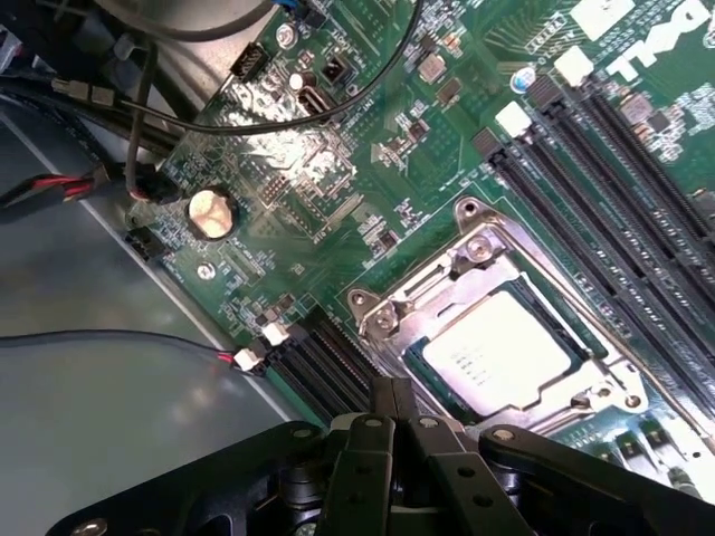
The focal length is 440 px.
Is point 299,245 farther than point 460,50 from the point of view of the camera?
Yes

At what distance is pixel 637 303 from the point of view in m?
0.150

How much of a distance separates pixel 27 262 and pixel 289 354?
0.105 metres

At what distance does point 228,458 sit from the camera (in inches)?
3.66

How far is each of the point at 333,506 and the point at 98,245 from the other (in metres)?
0.163

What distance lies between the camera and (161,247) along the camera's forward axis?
19.8 centimetres

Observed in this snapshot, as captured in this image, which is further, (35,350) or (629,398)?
(629,398)

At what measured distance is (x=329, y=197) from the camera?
0.561ft

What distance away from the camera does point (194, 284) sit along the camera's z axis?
0.202 m

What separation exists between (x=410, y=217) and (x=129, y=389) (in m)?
0.120

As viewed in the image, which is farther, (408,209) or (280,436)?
(408,209)

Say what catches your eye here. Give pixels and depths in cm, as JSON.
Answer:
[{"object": "cpu", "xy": [502, 351], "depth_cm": 16.4}, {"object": "green motherboard", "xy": [335, 168], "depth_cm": 16.7}]

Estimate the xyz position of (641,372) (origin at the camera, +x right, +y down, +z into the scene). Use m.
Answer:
(0.105, 0.036, 0.160)

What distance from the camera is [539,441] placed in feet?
0.331

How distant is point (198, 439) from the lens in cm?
16.6

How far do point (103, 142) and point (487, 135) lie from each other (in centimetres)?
17.8

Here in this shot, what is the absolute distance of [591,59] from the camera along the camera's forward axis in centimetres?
13.4

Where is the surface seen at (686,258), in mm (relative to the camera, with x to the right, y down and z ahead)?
(107, -5, 141)
